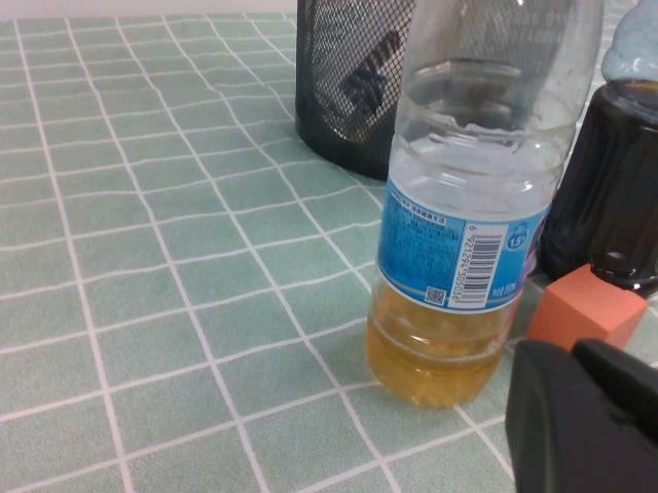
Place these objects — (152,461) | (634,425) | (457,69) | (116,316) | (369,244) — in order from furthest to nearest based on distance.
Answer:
1. (369,244)
2. (116,316)
3. (152,461)
4. (457,69)
5. (634,425)

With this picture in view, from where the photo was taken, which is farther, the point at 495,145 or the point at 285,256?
the point at 285,256

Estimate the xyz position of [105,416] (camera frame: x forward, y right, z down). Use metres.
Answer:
(0.263, -0.092, 0.068)

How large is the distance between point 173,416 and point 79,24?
507 mm

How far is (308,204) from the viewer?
0.40m

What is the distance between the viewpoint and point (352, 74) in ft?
1.39

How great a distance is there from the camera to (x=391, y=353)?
0.27 meters

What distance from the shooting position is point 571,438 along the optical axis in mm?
76

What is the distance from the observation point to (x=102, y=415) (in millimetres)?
263

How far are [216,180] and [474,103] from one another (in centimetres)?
24.8

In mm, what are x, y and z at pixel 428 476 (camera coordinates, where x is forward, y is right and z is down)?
(251, 41, 89)

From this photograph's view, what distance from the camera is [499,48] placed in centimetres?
19.4

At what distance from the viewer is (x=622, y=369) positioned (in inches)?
3.82

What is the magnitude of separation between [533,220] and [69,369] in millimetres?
208

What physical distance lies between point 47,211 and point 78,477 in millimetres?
189

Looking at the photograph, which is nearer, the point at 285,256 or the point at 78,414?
the point at 78,414

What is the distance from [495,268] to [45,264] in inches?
9.38

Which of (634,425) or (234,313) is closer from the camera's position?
(634,425)

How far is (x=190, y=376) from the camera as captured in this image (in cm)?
28.3

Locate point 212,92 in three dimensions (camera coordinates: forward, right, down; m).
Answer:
(0.530, -0.096, -0.138)

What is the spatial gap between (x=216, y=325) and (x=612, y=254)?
20.6 centimetres

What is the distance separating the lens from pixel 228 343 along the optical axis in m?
0.30

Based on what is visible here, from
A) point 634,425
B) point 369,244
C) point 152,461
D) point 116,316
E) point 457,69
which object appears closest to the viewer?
point 634,425
